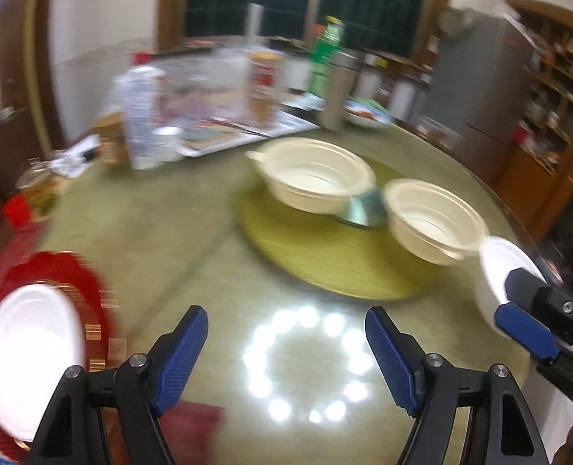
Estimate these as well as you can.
<question>Report the depth value at the spot at (x=434, y=258). I need it in cm. Round it. Digits only.</question>
<answer>23</answer>
<question>Depth reading at the spot at (x=435, y=187)? I need it in cm. Round it. Digits only.</question>
<answer>32</answer>
<question>What's the z-distance of the spot at (x=349, y=424) from the camera? I need it in cm. Round it. Digits only.</question>
<answer>17</answer>
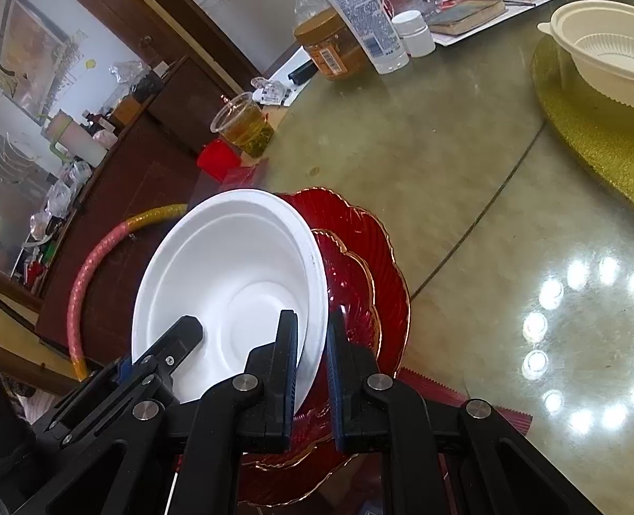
<question>Report the depth value at the spot at (x=154, y=202). I need it in cm. Round it. Digits only.</question>
<answer>103</answer>
<question>Depth reading at the spot at (x=404, y=323)? I need it in cm. Round it. Digits only.</question>
<answer>13</answer>
<question>What's the z-distance of the spot at (x=299, y=495) from the camera? I need it in cm. Round it. Digits only.</question>
<answer>11</answer>
